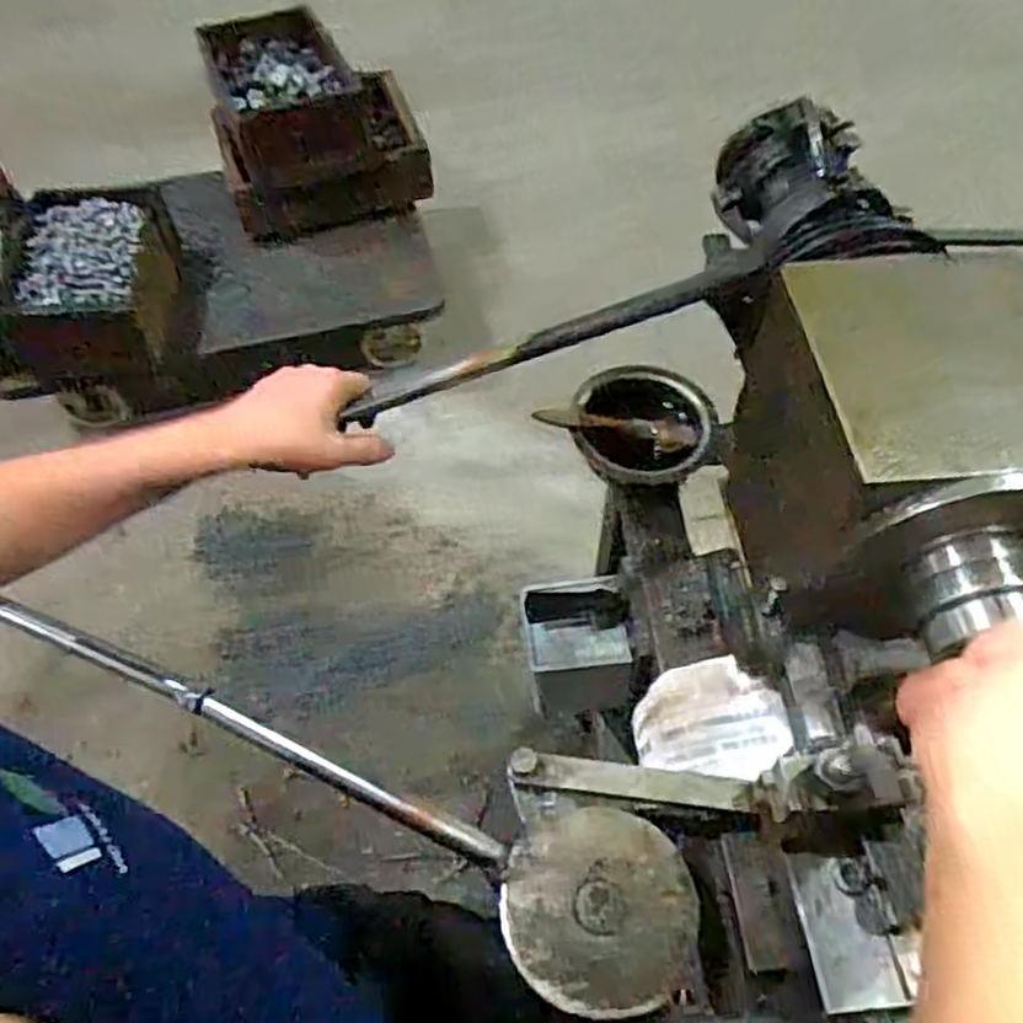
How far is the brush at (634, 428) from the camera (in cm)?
78.9
